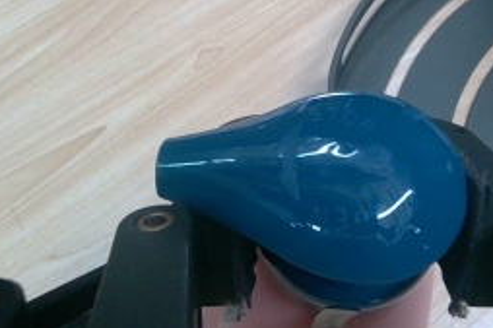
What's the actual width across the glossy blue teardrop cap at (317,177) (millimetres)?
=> 48 mm
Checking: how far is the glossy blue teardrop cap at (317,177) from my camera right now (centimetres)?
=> 7.4 cm
